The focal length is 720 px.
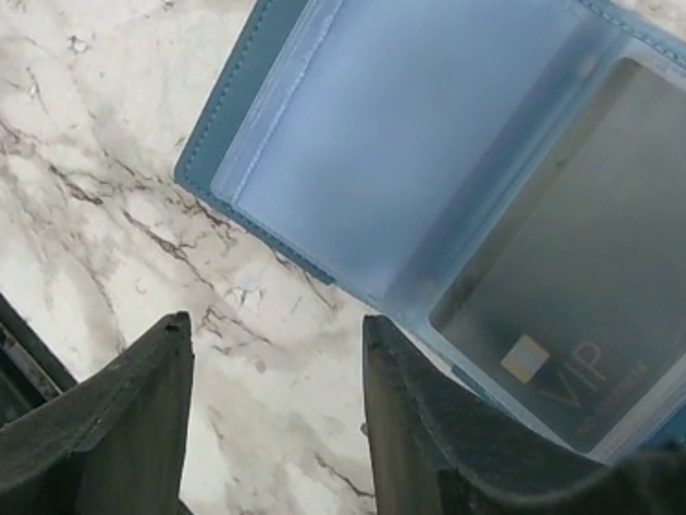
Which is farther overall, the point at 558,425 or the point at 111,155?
the point at 111,155

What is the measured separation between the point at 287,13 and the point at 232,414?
139 mm

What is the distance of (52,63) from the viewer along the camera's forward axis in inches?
10.50

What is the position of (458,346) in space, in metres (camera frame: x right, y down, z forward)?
(0.031, 0.024, 0.201)

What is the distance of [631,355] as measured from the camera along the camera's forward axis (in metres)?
0.180

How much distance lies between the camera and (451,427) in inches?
3.47

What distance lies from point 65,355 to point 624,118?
0.228 m

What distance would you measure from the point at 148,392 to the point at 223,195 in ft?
0.375

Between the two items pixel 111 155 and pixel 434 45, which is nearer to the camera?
pixel 434 45

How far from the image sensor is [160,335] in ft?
0.425

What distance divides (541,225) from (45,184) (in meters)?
0.194

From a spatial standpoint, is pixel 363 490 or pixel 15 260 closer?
pixel 363 490

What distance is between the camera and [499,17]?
17.4 centimetres

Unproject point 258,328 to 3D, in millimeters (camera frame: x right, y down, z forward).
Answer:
(-29, 24, 244)

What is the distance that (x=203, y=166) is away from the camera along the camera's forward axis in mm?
212

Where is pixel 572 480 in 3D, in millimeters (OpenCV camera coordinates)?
(22, 21, 70)

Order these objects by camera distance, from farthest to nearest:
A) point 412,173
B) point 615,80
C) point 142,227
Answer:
point 142,227
point 412,173
point 615,80

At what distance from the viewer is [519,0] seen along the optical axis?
171 millimetres

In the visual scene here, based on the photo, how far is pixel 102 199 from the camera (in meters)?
0.266

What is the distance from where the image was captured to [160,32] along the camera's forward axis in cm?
24.1

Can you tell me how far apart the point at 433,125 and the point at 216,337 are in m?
0.113

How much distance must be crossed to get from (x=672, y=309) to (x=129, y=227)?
0.181m

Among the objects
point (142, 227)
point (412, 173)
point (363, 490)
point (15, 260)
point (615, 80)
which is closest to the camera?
point (615, 80)
